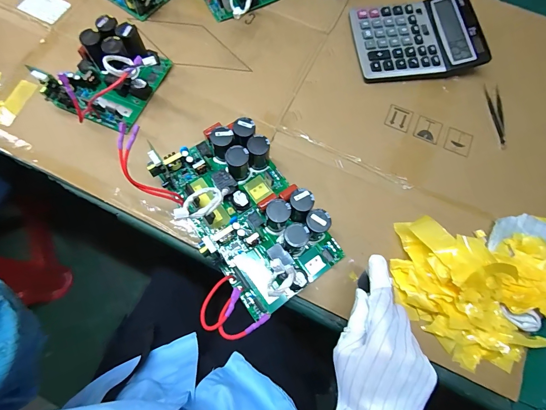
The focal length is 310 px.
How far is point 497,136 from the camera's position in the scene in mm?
459

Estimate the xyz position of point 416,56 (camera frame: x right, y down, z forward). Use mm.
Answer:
(224, -231, 478)

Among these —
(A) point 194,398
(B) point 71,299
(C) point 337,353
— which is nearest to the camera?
(C) point 337,353

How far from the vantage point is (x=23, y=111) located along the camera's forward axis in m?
0.443

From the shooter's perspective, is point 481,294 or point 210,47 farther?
point 210,47

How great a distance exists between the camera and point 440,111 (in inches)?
18.52

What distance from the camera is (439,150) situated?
451 mm

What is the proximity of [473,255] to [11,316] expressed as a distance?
427 mm

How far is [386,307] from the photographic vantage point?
28.9 centimetres

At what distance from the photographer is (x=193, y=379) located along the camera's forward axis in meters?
0.410

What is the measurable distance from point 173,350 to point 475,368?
408 mm

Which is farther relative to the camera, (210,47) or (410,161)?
(210,47)

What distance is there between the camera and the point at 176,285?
0.568 metres

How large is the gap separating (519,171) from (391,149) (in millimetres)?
186

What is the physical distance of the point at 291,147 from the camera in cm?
44.4

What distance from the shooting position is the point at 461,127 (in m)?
0.463

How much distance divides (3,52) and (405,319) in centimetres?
69.8

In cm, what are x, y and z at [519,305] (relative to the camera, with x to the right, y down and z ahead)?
(28.4, 11.5, 35.5)

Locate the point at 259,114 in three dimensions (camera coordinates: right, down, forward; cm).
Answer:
(-2.0, -13.4, 45.6)

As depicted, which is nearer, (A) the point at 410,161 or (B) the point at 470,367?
(B) the point at 470,367

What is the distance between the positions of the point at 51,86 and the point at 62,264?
89.4 centimetres

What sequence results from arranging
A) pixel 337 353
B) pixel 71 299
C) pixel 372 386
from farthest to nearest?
pixel 71 299 > pixel 337 353 > pixel 372 386

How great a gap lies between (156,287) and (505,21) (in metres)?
0.787
